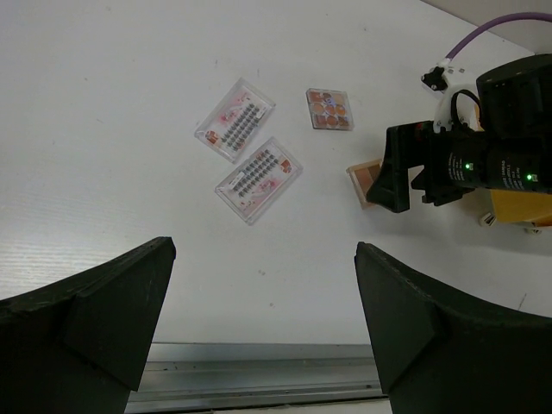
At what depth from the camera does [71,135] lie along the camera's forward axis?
0.38 meters

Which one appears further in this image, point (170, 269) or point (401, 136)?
point (401, 136)

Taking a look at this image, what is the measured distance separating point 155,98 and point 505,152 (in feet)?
1.31

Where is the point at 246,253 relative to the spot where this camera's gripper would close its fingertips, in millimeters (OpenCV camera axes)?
(-31, 37, 272)

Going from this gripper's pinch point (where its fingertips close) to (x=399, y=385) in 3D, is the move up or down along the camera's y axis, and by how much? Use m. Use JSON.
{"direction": "down", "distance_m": 0.034}

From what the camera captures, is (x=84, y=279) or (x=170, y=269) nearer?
(x=84, y=279)

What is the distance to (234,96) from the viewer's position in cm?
47.7

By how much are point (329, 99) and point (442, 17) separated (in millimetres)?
420

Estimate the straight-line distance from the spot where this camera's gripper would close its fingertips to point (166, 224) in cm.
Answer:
27.4

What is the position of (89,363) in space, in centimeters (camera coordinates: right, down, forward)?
(-4.8, 3.9, 8.6)

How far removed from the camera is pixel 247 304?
405mm

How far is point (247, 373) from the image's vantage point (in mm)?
392

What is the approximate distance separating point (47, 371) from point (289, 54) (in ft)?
1.81

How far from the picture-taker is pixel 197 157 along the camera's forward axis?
0.43 meters

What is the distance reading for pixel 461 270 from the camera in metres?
0.55

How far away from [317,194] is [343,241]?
2.97 inches

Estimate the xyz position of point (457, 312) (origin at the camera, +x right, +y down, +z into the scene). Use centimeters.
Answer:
(3.9, 2.2, 7.2)

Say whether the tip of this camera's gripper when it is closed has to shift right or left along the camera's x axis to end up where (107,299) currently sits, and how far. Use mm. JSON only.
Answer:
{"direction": "left", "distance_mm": 41}

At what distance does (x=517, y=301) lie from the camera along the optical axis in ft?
1.90

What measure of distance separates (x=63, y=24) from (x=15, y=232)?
264 mm

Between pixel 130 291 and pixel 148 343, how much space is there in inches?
1.13

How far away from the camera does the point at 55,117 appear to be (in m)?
0.38

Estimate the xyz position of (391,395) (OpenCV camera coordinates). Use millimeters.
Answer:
(36, 58, 104)

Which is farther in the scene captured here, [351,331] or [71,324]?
[351,331]

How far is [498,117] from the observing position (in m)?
0.29

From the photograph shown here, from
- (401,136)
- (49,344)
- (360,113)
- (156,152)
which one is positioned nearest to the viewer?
(49,344)

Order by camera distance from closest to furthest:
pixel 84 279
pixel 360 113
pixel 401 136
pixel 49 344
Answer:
pixel 49 344
pixel 84 279
pixel 401 136
pixel 360 113
